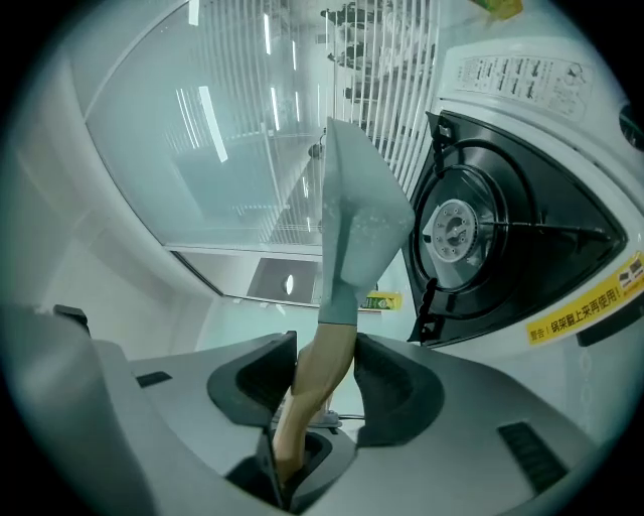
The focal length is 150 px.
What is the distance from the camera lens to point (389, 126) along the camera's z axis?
0.317 m

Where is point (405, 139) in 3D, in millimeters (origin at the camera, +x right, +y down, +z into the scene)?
(226, -339, 337)

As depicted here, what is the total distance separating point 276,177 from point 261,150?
107 mm

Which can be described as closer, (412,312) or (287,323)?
(412,312)

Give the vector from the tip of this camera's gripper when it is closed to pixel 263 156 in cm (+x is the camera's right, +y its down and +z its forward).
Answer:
(-20.0, -39.4, 32.5)

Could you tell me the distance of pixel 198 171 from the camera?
45.5cm

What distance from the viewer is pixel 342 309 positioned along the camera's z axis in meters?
0.084

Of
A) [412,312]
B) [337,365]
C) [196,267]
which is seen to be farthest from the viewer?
[196,267]

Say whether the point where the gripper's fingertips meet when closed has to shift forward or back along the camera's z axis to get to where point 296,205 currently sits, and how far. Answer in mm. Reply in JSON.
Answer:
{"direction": "forward", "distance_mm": 477}

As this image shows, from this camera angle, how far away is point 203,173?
18.35 inches

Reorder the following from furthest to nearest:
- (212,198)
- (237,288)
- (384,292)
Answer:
1. (237,288)
2. (212,198)
3. (384,292)

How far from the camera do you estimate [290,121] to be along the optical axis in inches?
13.36

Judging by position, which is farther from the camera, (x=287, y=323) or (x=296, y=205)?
(x=287, y=323)

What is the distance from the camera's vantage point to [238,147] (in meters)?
0.400

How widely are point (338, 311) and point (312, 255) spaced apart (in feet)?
2.339

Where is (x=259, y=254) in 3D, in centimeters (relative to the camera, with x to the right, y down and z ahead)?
(-37.4, -2.5, 82.0)

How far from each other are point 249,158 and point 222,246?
1.930 ft

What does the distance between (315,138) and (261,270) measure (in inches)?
86.11

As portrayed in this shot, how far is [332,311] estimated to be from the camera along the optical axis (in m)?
0.084

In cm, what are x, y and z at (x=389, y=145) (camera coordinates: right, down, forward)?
(18.7, -32.7, 36.0)

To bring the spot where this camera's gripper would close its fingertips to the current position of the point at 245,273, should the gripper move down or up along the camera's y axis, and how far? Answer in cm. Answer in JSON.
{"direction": "down", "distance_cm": 15.3}

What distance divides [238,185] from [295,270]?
6.446 ft

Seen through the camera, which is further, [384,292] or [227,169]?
[227,169]

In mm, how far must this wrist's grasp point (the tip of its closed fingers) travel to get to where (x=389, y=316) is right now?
469

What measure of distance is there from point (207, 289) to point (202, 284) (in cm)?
13.5

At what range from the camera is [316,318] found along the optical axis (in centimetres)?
150.5

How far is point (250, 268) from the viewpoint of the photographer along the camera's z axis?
81.11 inches
